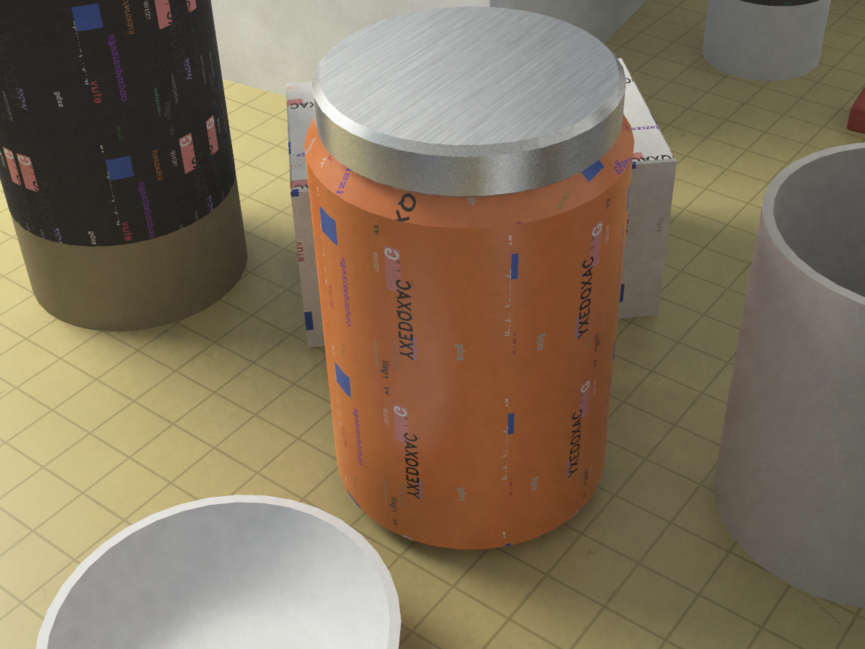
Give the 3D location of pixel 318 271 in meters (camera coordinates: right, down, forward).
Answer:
(-0.032, -0.015, 0.342)

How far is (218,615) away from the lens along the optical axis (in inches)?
13.89

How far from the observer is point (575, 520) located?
0.38 m

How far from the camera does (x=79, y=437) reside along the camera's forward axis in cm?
41.9

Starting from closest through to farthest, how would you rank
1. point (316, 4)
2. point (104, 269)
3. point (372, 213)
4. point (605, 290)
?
point (372, 213)
point (605, 290)
point (104, 269)
point (316, 4)

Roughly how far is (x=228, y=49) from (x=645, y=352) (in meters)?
0.29

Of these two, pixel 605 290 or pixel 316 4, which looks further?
pixel 316 4

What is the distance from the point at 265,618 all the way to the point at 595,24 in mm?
391

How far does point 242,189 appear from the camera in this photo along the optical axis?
542 millimetres

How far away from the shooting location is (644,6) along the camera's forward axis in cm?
68.3

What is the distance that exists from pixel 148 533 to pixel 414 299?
11.2 cm

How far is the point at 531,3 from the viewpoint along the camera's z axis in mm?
549

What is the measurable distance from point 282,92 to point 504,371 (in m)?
0.33

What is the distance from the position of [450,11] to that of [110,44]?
4.77 inches

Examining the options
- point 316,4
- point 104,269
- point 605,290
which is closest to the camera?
point 605,290

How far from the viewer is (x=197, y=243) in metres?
0.46

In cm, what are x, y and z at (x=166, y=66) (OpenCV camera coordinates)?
(-9.1, -8.8, 41.0)

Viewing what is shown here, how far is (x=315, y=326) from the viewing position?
447 mm

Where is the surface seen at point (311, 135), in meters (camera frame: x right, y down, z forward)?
(-0.033, -0.051, 0.327)

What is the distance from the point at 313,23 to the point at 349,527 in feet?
1.00

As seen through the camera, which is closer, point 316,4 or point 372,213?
point 372,213

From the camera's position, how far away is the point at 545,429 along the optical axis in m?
0.34

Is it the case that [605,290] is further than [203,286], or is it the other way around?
[203,286]
